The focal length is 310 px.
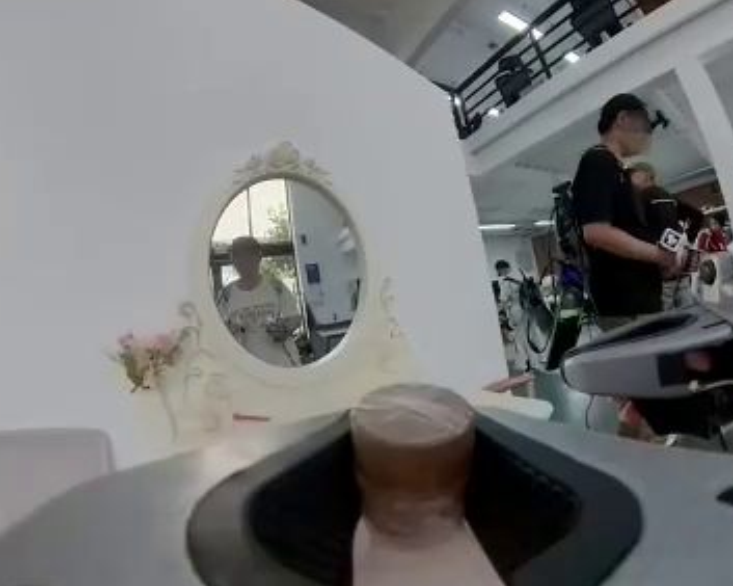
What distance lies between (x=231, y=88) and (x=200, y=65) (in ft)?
0.471

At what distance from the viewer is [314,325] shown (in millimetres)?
949

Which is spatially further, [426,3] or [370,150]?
[426,3]

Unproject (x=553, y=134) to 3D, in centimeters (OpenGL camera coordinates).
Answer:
(184.5, 156.4, -254.2)

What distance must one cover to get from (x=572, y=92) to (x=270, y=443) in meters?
3.387

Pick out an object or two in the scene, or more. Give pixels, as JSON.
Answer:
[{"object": "mirror", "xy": [281, 275]}]

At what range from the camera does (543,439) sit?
78 mm

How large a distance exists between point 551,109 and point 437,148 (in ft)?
7.357

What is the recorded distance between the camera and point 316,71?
1007 mm

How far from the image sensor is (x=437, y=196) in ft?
3.907

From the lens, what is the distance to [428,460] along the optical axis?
0.083m

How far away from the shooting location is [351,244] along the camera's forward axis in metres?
1.024

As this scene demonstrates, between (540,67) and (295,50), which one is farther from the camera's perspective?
(540,67)

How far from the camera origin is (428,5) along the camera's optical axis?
3.171 metres

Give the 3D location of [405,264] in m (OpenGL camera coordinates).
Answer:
(0.136, 0.097, -1.076)

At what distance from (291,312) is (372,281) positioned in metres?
0.271

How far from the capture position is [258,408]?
834 millimetres
